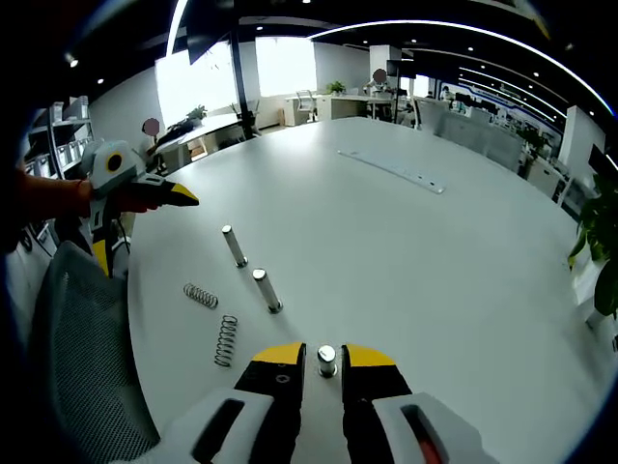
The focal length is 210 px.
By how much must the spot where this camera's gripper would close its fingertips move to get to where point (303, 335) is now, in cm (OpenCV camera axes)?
(-1.8, 2.2, 5.8)

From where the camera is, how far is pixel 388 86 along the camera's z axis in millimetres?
2965

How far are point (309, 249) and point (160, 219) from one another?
35.6 centimetres

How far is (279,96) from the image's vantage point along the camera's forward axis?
363.6 cm

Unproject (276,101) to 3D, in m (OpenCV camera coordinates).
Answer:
(-0.932, -3.300, 3.684)

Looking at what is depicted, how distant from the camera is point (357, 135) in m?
0.668

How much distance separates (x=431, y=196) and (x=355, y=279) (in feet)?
0.845

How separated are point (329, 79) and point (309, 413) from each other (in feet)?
19.071

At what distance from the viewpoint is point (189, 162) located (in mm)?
1784

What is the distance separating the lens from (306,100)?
342.3 cm

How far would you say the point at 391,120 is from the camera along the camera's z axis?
3395 millimetres

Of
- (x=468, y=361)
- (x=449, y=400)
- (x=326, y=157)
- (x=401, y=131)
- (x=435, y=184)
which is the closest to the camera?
(x=449, y=400)

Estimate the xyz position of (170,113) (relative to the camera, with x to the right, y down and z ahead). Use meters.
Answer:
(-2.767, -2.516, 2.457)

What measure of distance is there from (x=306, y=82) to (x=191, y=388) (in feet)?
17.808

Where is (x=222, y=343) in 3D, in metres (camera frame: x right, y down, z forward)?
(-0.097, 0.097, 0.176)

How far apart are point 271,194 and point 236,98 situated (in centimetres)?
435.1

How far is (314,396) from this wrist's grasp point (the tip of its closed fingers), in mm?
66

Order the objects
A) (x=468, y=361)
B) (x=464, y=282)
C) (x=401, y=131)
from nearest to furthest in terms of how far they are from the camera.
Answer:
(x=468, y=361) → (x=464, y=282) → (x=401, y=131)

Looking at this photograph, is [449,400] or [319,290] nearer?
[449,400]

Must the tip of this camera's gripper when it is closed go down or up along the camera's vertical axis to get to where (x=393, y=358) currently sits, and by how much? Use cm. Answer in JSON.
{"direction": "down", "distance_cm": 4.0}

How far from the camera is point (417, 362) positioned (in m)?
0.153

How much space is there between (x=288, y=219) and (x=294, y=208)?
0.102 feet

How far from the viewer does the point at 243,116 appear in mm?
785

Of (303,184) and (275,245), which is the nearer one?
(275,245)

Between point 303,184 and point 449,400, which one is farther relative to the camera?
point 303,184

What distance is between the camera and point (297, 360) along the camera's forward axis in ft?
0.279

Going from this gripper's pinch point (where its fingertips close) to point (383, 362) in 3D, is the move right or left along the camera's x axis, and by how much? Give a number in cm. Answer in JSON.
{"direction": "right", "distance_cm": 2.7}
